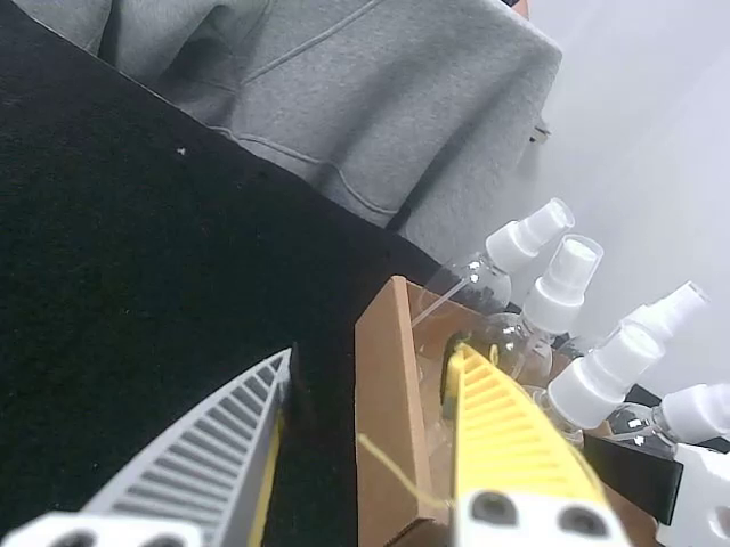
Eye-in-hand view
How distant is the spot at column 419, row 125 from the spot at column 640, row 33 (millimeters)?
486mm

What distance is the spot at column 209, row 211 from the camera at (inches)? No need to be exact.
15in

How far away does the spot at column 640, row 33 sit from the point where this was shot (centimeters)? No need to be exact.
85cm

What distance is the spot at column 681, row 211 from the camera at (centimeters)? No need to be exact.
86cm

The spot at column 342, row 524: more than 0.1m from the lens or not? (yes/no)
Yes

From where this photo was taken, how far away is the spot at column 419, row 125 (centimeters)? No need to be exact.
65cm

